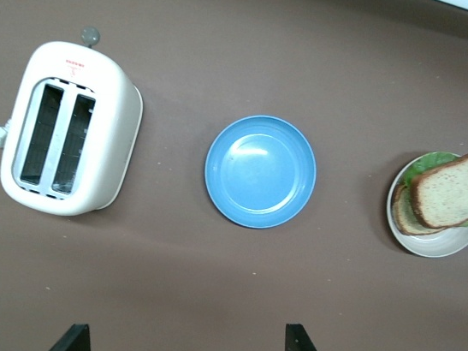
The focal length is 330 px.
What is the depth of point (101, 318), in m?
0.611
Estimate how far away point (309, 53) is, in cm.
59.2
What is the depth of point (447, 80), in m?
0.614
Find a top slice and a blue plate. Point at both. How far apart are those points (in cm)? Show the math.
Top slice: pixel (445, 193), depth ≈ 56.3 cm
Blue plate: pixel (261, 161), depth ≈ 59.5 cm
Difference in the image plane ≈ 31.7 cm
Depth difference = 59.5 - 56.3 = 3.2 cm
Straight-line distance = √(difference in the image plane² + depth difference²) = √(31.7² + 3.2²) = 31.9 cm
